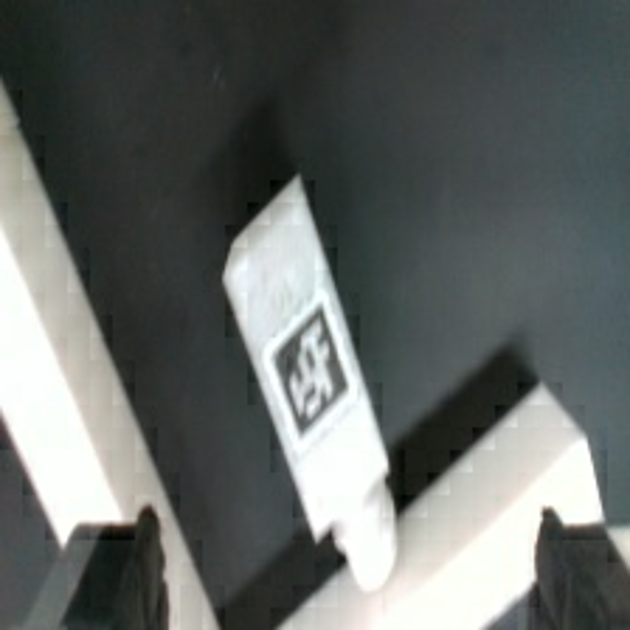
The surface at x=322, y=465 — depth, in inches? 5.8in
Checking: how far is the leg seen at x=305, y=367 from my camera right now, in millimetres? 144mm
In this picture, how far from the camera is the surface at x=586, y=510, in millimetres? 164mm
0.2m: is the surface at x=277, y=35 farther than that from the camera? no
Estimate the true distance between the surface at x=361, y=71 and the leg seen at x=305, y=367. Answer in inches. 2.5in
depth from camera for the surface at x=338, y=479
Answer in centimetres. 14.9cm
